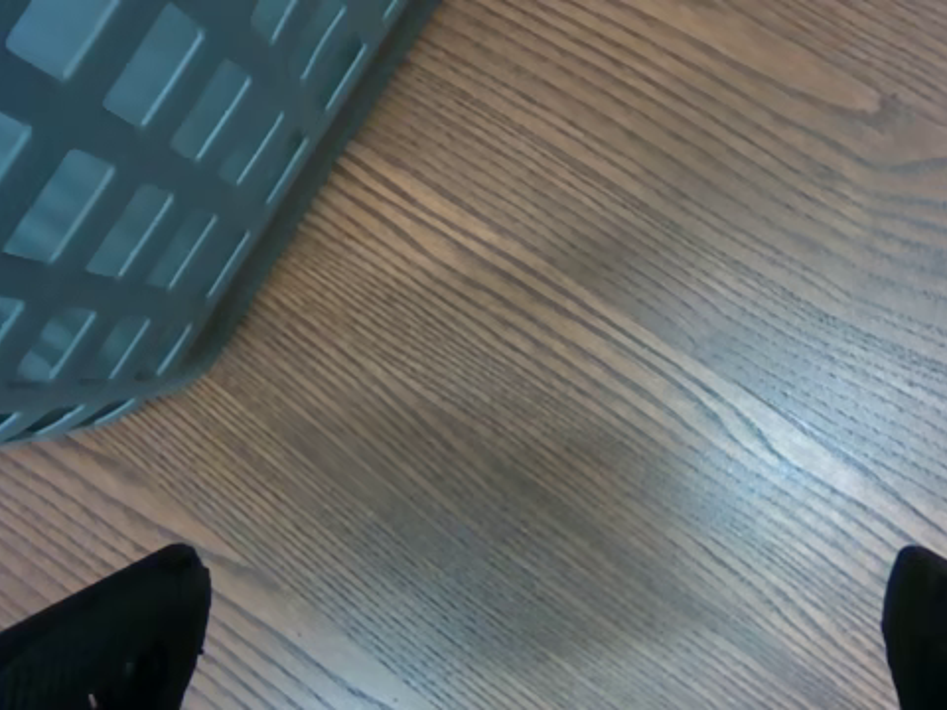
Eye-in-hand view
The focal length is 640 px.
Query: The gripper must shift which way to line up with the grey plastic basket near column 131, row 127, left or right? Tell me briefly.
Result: The grey plastic basket near column 131, row 127 is positioned to the gripper's left.
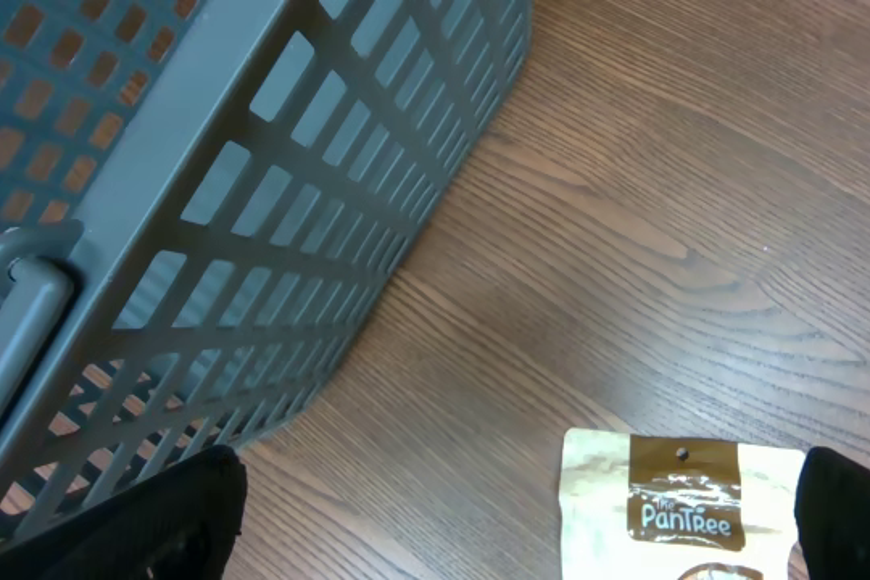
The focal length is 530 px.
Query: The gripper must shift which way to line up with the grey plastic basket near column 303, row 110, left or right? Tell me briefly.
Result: The grey plastic basket near column 303, row 110 is positioned to the gripper's left.
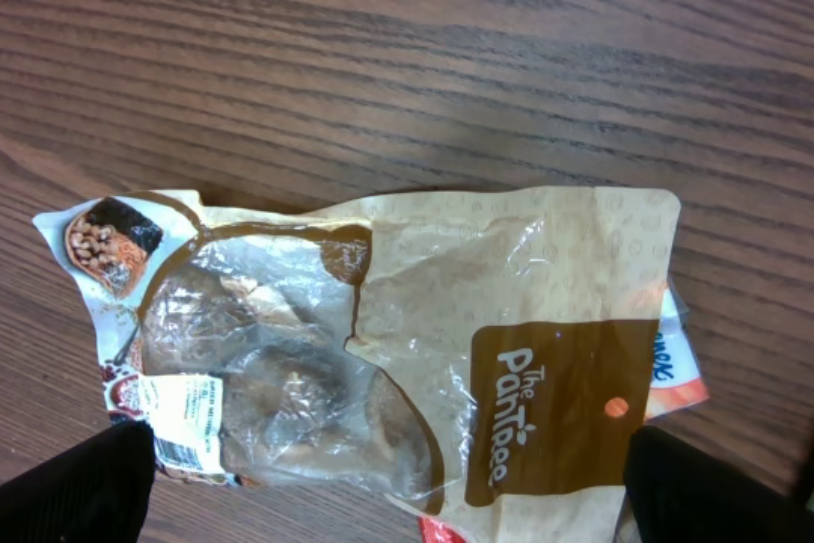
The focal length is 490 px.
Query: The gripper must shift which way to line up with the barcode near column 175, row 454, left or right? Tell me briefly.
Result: The barcode near column 175, row 454 is positioned to the gripper's left.
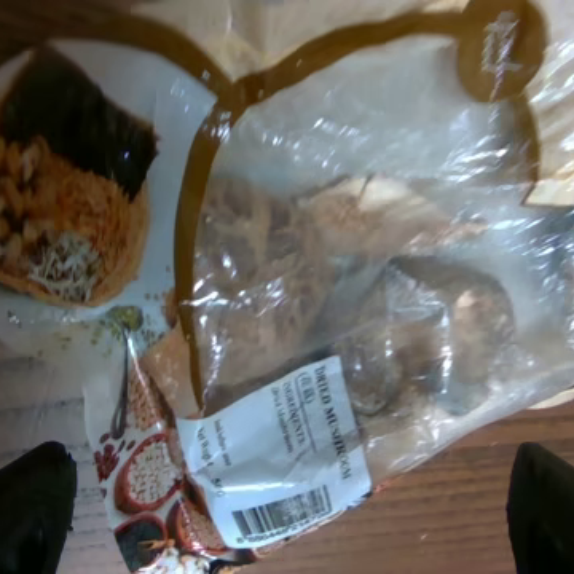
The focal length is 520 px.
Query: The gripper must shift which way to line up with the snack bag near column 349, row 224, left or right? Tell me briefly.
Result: The snack bag near column 349, row 224 is positioned to the gripper's right.
